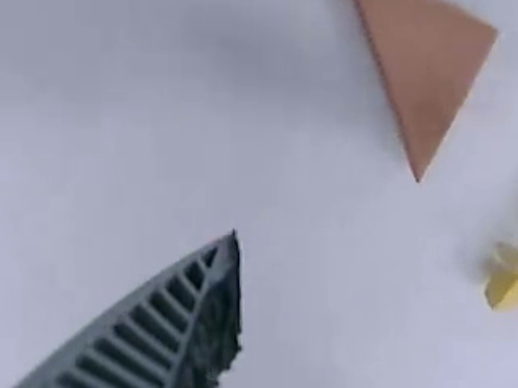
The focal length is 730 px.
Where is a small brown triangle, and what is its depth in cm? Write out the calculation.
Position in the image: (430, 44)
Edge pixels: (378, 68), (494, 29)
Apparent size = √((494 − 378)² + (68 − 29)²) = 122 px
Physical size ≈ 2.4 cm
Distance = focal length × physical size / apparent size = 730 × 2.4 / 122 = 14.4 cm
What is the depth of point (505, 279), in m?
0.16
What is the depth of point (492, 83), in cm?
15.2
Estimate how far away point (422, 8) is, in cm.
14.1
